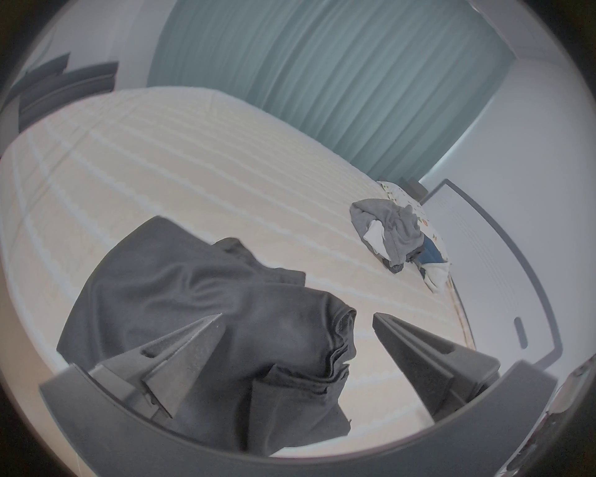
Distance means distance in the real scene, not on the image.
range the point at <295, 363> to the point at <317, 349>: 3.5 centimetres
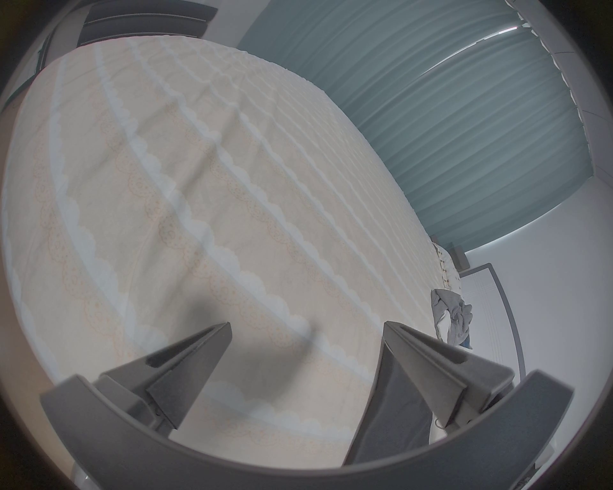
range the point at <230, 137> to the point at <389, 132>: 149.0 centimetres
